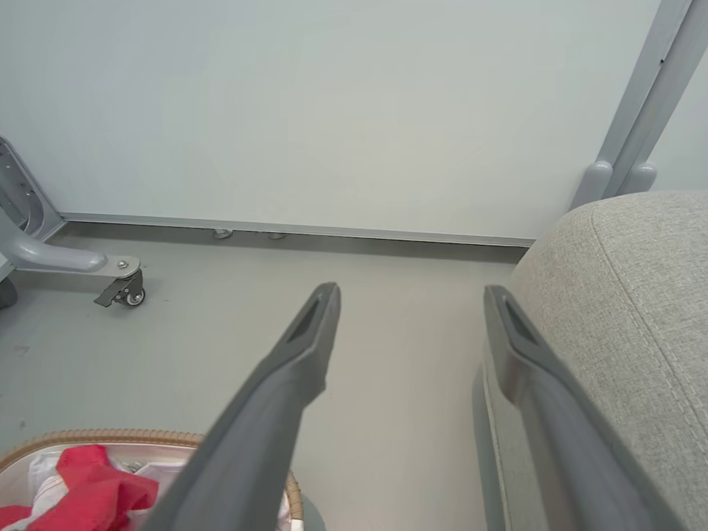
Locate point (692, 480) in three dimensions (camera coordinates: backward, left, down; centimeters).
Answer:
(-13.9, -15.0, 9.6)

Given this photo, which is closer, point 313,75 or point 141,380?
point 313,75

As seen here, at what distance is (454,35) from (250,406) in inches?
19.04

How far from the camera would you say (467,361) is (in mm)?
531

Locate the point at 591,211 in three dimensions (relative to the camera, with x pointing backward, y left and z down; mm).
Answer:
(-275, -195, -44)

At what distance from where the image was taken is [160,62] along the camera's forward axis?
1.645ft

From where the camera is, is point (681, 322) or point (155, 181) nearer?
point (681, 322)

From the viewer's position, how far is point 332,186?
0.597 meters

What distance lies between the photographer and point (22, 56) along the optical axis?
521 millimetres

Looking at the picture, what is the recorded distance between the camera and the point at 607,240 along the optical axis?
241 mm

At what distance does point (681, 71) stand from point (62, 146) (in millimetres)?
906

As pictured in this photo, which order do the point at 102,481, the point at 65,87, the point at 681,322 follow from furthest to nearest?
the point at 65,87 → the point at 102,481 → the point at 681,322

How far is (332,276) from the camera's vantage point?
0.680 metres

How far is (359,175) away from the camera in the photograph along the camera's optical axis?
574 mm

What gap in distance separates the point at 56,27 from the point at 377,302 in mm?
583

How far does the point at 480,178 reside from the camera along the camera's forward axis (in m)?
0.543

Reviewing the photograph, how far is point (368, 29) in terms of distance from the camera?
1.421ft

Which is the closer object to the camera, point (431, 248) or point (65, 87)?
point (65, 87)

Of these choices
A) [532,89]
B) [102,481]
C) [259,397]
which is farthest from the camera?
[532,89]

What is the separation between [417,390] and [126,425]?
39.0 cm

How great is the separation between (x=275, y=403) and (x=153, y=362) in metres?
0.586

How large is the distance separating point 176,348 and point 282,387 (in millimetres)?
580

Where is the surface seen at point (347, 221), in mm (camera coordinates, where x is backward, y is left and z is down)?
(-641, 10, -76)
